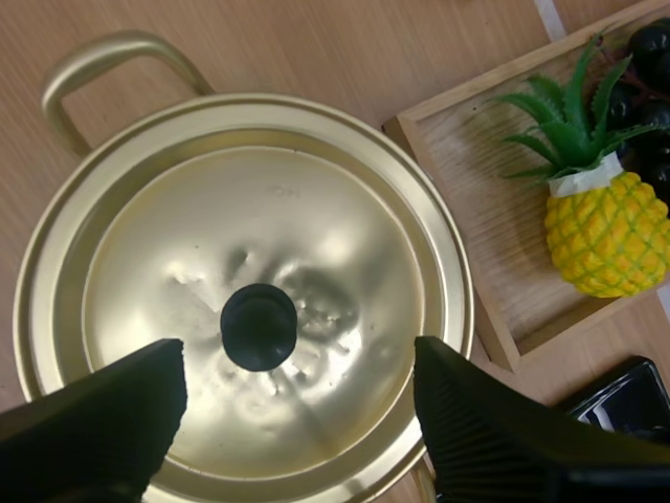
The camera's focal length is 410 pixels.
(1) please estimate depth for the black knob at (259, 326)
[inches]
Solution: Somewhere near 5.3in.
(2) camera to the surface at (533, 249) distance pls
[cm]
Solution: 24.9cm.
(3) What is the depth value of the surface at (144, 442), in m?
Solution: Depth: 0.092m.
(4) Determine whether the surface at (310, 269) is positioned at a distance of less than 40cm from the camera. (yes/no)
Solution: yes
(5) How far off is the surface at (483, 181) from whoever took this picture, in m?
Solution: It's about 0.242m away.
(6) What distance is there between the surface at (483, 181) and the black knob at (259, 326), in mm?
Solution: 168mm or so.
